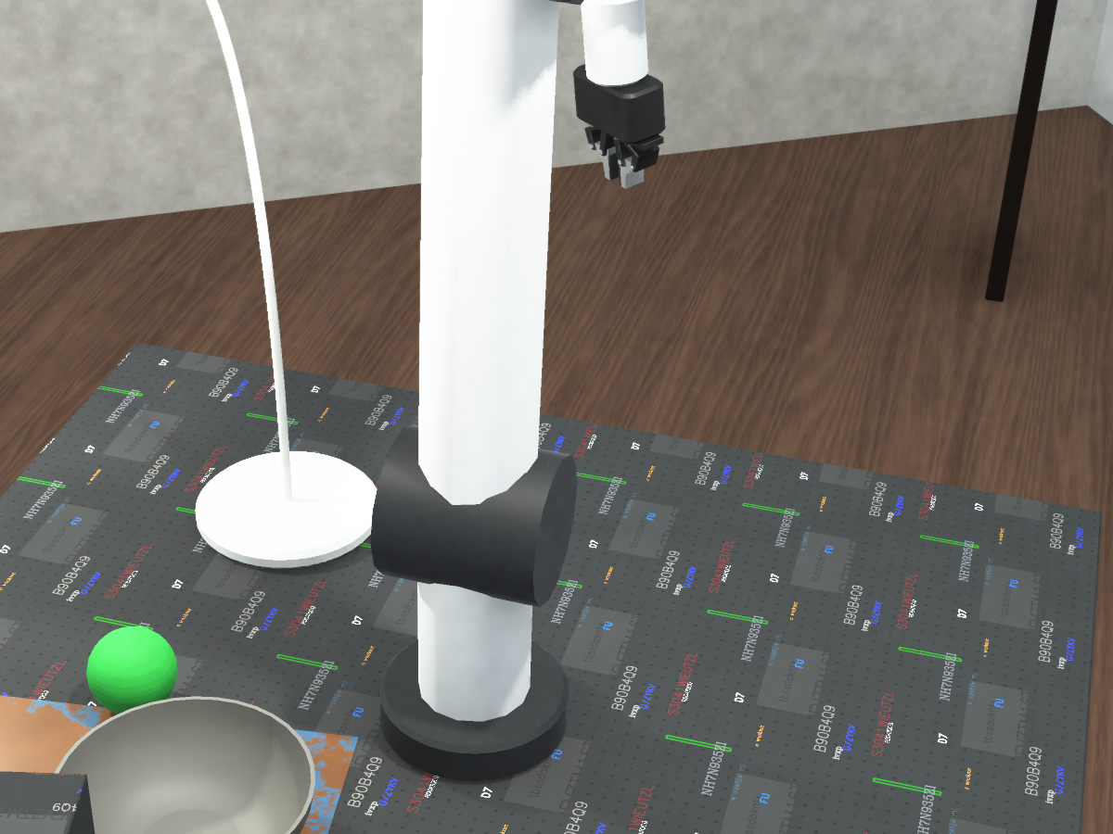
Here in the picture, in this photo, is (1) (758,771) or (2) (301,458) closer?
(1) (758,771)

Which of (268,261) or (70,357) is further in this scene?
(70,357)

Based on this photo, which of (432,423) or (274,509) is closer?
(432,423)

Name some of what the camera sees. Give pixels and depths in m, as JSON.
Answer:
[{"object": "ball", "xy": [131, 669], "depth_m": 1.438}]

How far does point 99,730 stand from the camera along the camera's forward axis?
1375mm

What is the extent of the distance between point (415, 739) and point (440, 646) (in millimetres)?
74

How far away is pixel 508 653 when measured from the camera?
4.623 feet

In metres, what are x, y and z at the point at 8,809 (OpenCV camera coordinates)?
(-0.326, 0.234, 1.164)

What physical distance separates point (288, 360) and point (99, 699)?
207.1 cm

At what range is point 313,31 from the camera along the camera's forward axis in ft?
12.603

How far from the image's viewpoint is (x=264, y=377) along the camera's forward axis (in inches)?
74.09

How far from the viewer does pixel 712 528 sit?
170.0 cm

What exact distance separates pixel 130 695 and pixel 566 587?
0.377m

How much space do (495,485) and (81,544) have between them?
1.618 ft

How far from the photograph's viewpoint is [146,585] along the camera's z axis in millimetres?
1610

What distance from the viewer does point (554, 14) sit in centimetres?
118.1

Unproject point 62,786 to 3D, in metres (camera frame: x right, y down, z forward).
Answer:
(-0.298, 0.223, 1.182)

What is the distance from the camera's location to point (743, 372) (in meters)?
3.510
